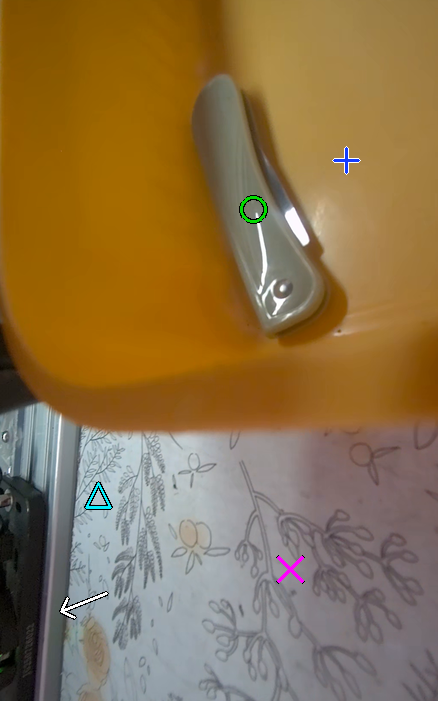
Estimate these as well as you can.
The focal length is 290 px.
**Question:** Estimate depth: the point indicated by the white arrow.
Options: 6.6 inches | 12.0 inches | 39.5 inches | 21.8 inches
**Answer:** 6.6 inches

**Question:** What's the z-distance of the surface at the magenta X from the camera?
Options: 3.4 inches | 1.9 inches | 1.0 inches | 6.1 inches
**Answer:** 3.4 inches

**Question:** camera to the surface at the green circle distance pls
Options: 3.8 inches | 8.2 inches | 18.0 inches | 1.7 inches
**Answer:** 3.8 inches

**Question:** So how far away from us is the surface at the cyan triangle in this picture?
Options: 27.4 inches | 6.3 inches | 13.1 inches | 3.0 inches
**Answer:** 6.3 inches

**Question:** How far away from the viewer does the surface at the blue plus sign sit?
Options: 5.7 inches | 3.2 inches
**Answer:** 3.2 inches

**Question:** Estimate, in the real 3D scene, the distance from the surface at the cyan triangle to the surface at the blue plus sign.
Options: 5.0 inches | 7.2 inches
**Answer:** 7.2 inches

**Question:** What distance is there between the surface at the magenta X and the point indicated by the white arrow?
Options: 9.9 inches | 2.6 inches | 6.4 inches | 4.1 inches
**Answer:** 6.4 inches

